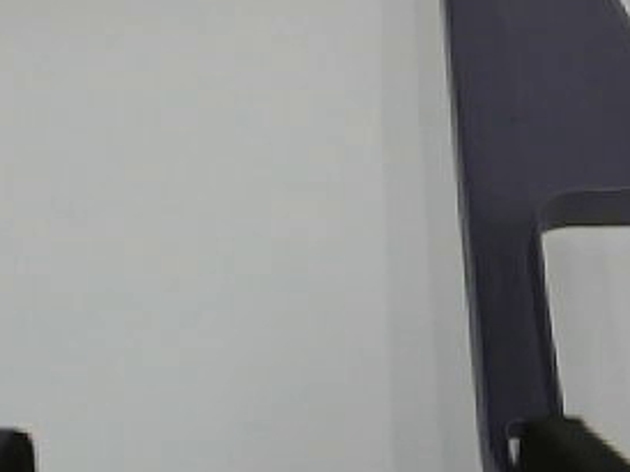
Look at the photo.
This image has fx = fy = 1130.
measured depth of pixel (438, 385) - 41.3 cm
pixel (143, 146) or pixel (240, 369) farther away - pixel (143, 146)
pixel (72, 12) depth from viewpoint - 54.8 cm
